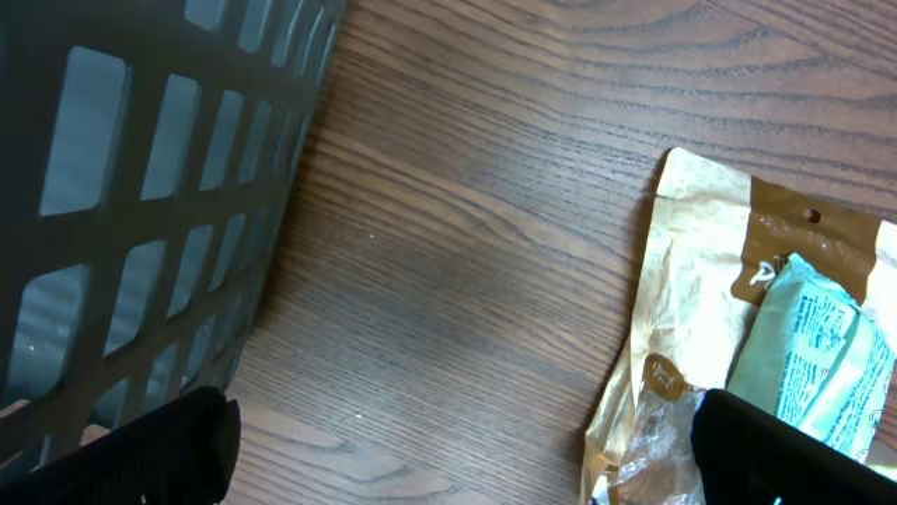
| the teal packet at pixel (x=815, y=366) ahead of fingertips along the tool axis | 0.082 m |
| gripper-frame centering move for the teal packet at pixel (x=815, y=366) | 0.157 m to the right, 0.056 m down |
